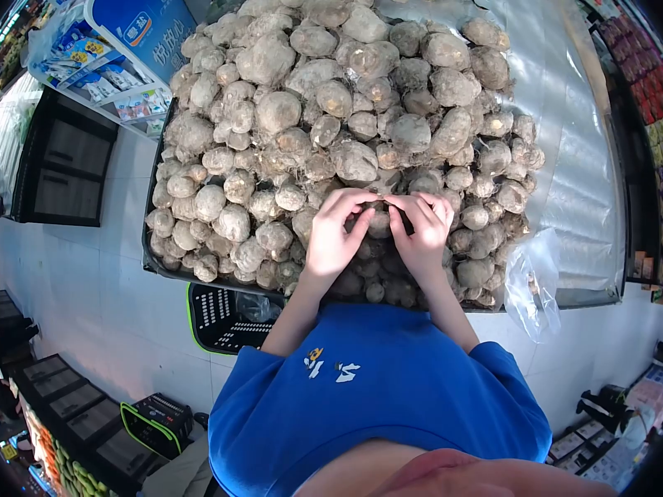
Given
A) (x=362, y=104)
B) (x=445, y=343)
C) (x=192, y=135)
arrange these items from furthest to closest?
(x=192, y=135) > (x=362, y=104) > (x=445, y=343)

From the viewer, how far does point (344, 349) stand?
27.9 centimetres

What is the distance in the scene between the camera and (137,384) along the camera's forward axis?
163.7cm

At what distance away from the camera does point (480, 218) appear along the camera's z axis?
0.346m

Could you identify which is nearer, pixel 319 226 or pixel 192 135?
pixel 319 226

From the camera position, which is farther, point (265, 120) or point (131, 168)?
point (131, 168)

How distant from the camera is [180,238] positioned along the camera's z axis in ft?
1.450

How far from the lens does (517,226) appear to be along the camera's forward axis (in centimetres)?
36.5

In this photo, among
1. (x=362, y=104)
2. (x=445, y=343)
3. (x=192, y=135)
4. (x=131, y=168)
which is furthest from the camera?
(x=131, y=168)

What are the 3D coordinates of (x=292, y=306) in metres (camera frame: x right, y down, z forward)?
(-0.055, 0.081, 0.346)

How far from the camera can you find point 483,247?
1.173 ft

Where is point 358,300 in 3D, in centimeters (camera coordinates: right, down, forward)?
(5.1, 9.7, 46.8)

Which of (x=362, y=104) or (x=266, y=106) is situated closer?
(x=266, y=106)

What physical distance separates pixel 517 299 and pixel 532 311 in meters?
0.054

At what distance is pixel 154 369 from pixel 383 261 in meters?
2.189

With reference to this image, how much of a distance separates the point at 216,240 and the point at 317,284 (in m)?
0.252

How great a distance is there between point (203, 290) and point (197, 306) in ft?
0.297

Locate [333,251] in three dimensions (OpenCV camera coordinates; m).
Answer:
(0.003, 0.003, 0.299)

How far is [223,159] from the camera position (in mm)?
373

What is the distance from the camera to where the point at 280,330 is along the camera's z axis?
0.357 m

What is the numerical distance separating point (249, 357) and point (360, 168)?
1.035ft

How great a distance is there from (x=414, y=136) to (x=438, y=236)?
5.29 inches

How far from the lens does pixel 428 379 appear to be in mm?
233
